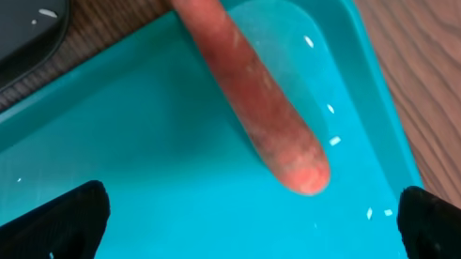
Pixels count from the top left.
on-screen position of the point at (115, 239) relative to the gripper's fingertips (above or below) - below
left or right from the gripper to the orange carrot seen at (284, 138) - right
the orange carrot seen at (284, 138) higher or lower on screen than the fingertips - higher
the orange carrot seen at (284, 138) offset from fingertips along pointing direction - 1.8 inches
